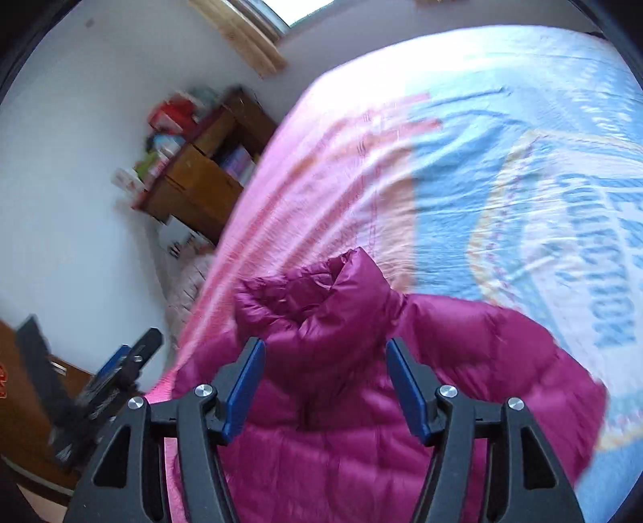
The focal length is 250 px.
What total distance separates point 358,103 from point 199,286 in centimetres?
131.6

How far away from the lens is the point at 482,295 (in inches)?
7.24

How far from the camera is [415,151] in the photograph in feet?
0.996

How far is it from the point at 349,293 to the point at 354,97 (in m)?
0.582

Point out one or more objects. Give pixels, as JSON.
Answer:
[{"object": "collar", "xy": [321, 290]}]

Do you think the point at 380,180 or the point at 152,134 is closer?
the point at 380,180

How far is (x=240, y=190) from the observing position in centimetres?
150.1

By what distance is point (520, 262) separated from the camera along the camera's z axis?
173mm

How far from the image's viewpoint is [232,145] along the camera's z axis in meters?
1.611

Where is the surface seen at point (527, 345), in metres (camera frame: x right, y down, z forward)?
(0.153, 0.052, 0.133)

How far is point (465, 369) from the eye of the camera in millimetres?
160

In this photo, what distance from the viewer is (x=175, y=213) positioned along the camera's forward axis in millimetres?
1343

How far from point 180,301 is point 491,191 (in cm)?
160.0

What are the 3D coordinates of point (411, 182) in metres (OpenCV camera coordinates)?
(0.111, -0.118, 0.282)

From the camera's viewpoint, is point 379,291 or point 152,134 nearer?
point 379,291

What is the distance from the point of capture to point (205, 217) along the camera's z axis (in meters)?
1.356

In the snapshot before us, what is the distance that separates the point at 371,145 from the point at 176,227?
150.4 cm
